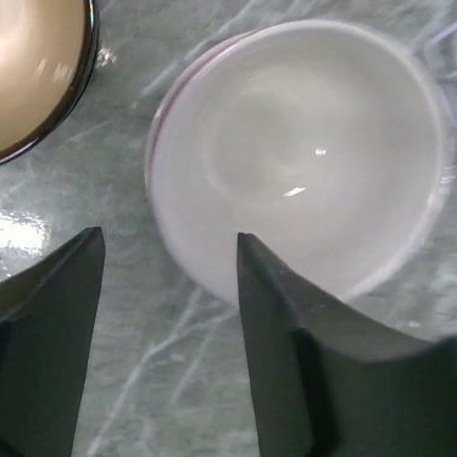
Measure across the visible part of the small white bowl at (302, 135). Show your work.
True size ~ 12.0 cm
Edge pixels: (145, 168), (453, 154)
Size in the image = sqrt((453 - 145)**2 + (168 - 154)**2) = 308 px
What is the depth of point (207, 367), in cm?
29.1
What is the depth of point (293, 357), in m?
0.068
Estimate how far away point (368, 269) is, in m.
0.202
